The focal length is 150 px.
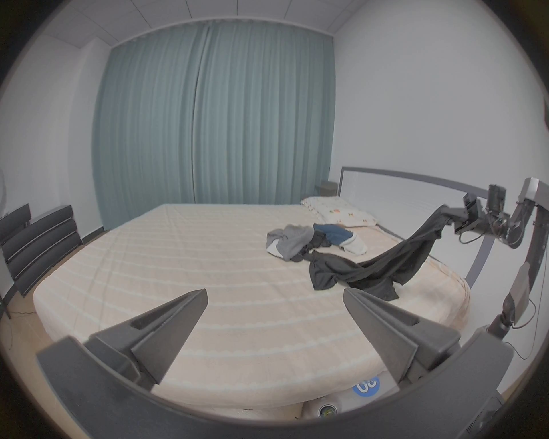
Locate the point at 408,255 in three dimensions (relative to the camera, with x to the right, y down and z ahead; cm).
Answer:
(40.5, 11.0, 34.3)

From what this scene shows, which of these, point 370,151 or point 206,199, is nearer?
point 370,151

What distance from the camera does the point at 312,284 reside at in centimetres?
48.6

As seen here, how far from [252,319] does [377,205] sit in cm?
116.9

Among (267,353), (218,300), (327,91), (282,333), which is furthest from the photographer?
(327,91)

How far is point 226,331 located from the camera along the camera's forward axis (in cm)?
30.9

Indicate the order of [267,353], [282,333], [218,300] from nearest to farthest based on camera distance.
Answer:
[267,353] → [282,333] → [218,300]

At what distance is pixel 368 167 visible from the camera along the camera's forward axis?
1.139 m

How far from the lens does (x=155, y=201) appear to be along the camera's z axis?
5.089 feet

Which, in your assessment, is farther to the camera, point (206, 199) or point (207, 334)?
point (206, 199)

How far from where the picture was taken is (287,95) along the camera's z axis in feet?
4.682

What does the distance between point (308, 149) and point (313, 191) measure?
0.558 metres

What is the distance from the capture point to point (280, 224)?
102.1cm

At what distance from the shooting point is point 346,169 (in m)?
1.433

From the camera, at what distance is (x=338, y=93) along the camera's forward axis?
1.411 m

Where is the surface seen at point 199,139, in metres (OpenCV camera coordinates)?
(-0.825, -0.890, 1.431)

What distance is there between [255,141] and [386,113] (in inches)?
51.68

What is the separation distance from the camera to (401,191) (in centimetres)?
79.7

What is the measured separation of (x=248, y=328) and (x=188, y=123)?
190.9 cm

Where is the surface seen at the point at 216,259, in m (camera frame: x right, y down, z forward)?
(-0.238, 0.170, 0.592)

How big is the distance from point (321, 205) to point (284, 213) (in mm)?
327

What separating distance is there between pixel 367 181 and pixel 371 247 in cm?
67.5

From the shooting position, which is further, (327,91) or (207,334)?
(327,91)
